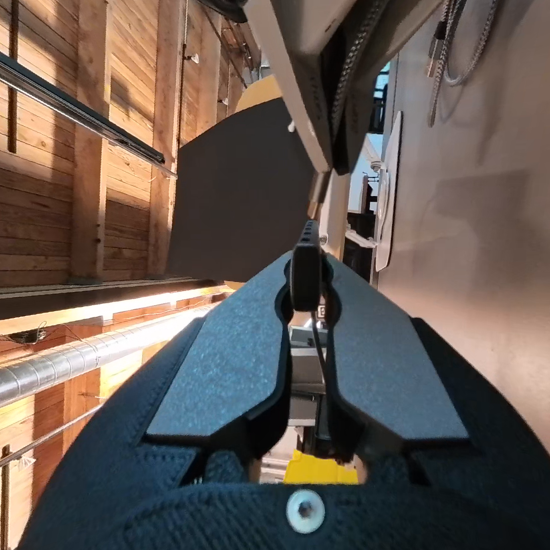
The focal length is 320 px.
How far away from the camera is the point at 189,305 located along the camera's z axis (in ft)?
16.898

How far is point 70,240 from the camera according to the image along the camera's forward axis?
3.389m

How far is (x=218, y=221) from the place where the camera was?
59.7 centimetres

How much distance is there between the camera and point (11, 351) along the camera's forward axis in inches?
110.01

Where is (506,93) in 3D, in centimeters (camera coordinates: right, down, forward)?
(10.3, -8.0, 13.5)

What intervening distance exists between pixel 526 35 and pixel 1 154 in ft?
11.394

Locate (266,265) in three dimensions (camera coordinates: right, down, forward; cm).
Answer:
(-0.9, -1.2, 49.1)

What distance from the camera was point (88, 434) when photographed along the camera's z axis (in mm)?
68

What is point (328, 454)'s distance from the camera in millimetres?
2015

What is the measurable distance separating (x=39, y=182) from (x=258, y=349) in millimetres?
3654

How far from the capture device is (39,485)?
3.191 m

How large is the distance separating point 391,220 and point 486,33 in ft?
0.946

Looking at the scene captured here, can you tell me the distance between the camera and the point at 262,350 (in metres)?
0.084

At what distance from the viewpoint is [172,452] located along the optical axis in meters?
0.063

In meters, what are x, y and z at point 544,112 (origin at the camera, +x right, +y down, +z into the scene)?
(0.094, -0.056, 0.104)

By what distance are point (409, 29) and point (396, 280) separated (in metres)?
0.291
